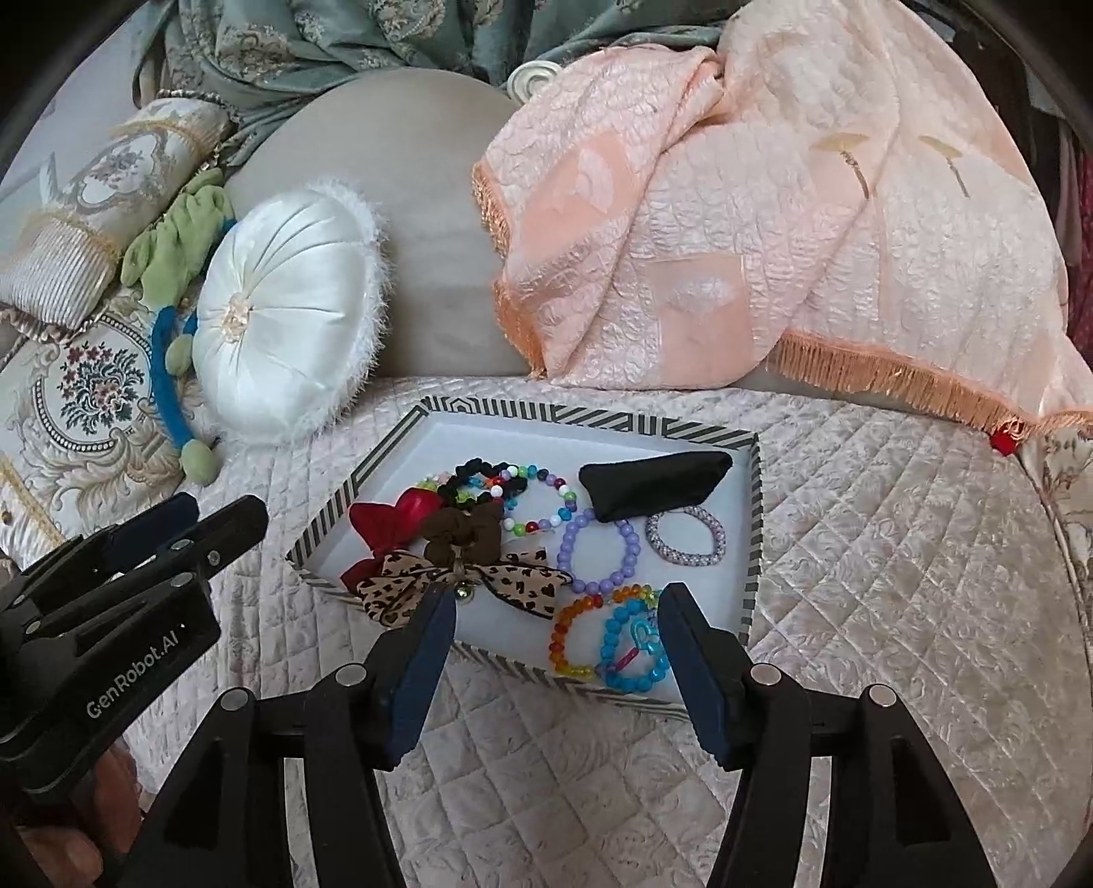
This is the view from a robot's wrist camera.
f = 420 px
Suppose each object is pasted where the other one was. Is the leopard bow at (x=389, y=596) now to the right or left of the black pouch? Right.
Which direction, left or right as seen by the camera, moves the black pouch horizontally farther from the leopard bow at (x=389, y=596)? Right.
